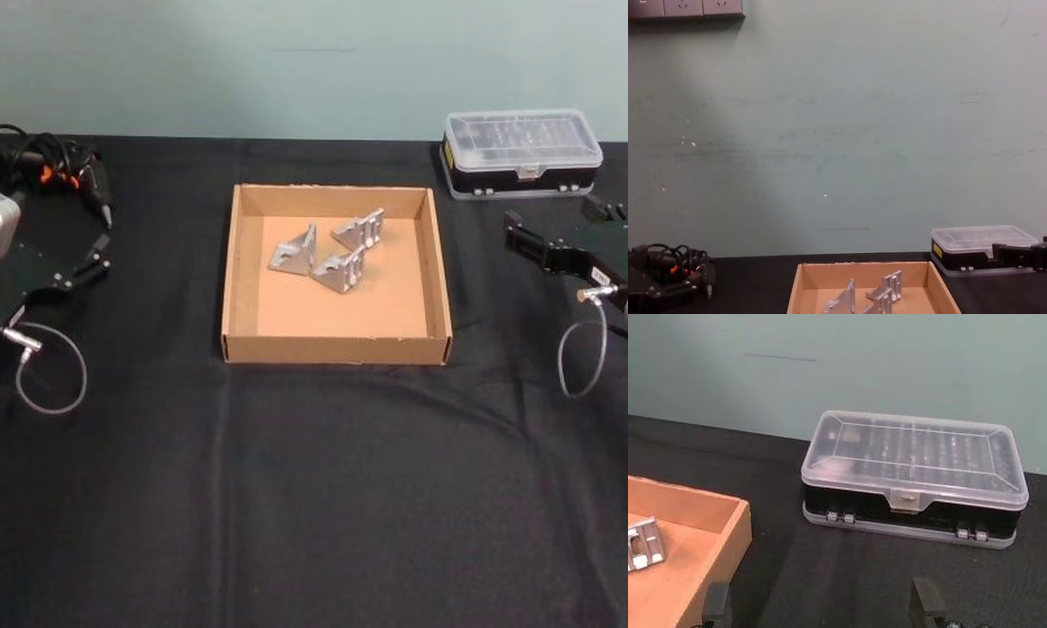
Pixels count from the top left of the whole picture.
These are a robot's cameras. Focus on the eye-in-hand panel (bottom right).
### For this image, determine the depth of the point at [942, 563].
Approx. 0.330 m

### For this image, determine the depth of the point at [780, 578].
Approx. 0.317 m

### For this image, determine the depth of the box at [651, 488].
Approx. 0.334 m

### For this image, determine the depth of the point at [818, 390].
Approx. 0.710 m

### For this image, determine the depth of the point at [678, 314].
Approx. 0.675 m

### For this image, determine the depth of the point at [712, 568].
Approx. 0.278 m

